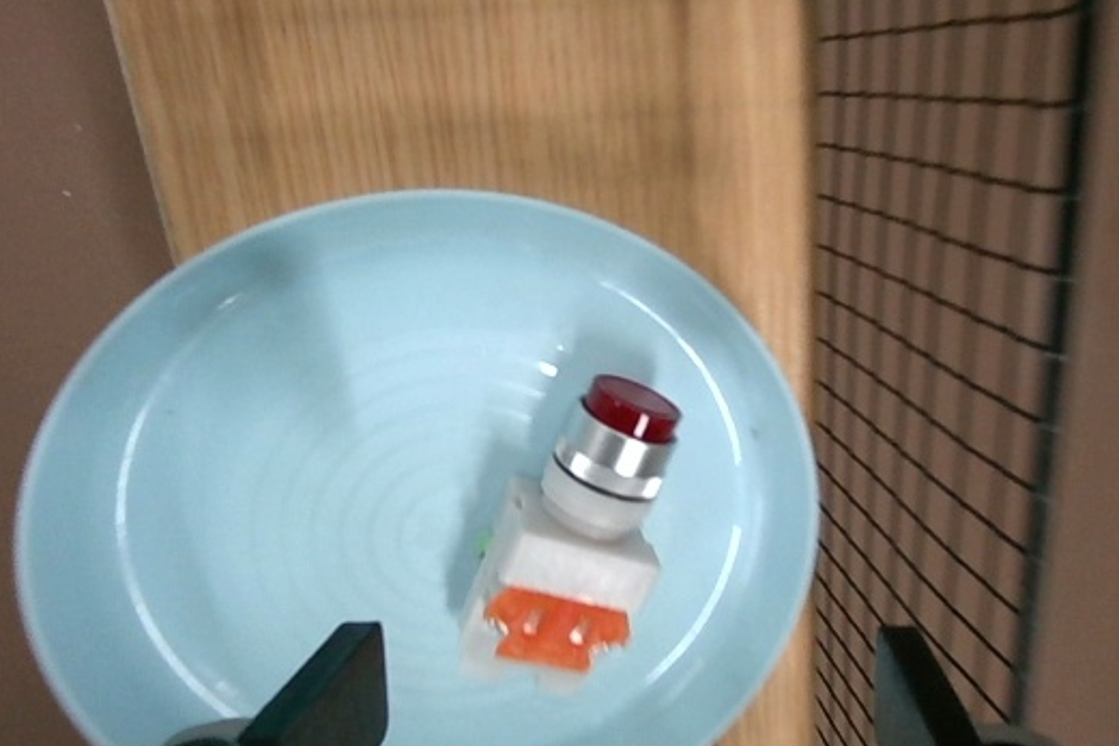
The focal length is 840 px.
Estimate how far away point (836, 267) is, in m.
0.212
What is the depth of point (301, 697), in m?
0.123
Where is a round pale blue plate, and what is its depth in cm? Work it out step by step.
Pixel: (250, 392)
Edge pixels: (73, 370), (769, 670)
Size in the image = √((769 − 73)² + (670 − 370)²) = 758 px
Physical size ≈ 18.5 cm
Distance = focal length × physical size / size in the image = 840 × 18.5 / 758 = 20.5 cm
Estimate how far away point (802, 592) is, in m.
0.229
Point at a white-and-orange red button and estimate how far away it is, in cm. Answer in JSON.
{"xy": [574, 553], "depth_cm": 20.0}
